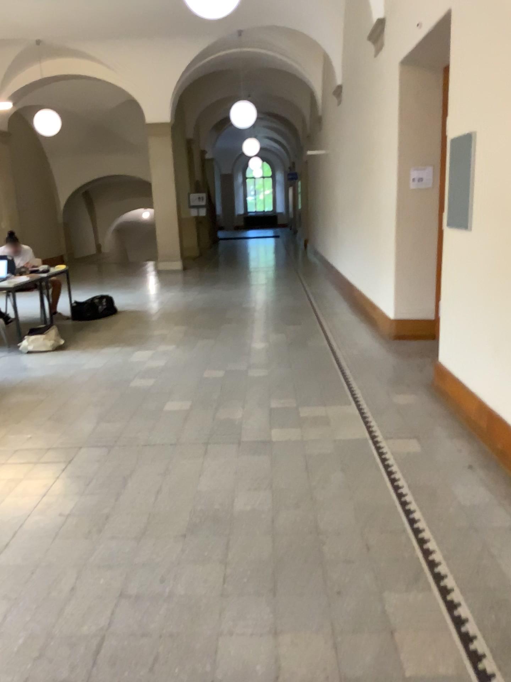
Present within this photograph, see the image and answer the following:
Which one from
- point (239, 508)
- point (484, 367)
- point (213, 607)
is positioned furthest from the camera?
point (484, 367)

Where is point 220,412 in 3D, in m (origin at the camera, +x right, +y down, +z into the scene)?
(-0.24, 0.57, 4.02)

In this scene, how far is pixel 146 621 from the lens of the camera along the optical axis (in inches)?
79.7

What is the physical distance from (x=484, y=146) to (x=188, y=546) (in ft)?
9.06

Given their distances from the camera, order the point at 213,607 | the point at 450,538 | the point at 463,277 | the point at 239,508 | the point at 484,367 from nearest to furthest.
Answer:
the point at 213,607 → the point at 450,538 → the point at 239,508 → the point at 484,367 → the point at 463,277

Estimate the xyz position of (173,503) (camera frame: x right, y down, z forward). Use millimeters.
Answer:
(-410, 856, 2812)

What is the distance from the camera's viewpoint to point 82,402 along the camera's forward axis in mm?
4340

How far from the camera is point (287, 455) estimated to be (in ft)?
10.9

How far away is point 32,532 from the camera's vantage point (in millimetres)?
2590

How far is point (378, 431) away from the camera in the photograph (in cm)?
362

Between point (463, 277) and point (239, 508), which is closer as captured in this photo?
point (239, 508)

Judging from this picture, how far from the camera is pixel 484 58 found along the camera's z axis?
3.21m

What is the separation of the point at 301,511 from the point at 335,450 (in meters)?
0.73

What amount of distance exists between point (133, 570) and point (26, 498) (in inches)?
36.1

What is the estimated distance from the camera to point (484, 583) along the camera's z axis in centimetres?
214

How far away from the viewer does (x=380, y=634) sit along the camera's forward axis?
6.30ft

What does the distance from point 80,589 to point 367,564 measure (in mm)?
1157

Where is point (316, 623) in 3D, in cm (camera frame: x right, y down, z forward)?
(22, 103, 199)

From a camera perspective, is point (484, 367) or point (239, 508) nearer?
point (239, 508)

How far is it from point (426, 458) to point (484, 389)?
1.99 ft

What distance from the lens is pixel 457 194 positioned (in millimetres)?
3641

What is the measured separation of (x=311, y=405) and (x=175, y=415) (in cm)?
99
